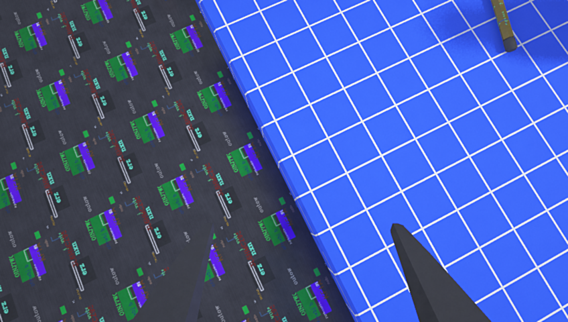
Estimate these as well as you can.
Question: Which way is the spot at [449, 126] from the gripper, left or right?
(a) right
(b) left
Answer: (a)

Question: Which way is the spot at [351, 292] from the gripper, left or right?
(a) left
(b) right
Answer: (b)

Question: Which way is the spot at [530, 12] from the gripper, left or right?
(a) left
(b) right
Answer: (b)

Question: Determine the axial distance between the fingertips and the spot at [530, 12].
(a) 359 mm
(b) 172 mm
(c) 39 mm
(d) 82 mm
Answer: (b)

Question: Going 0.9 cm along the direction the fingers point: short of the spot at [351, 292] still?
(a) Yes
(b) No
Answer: (a)

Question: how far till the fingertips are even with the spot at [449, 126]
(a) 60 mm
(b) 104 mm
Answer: (b)

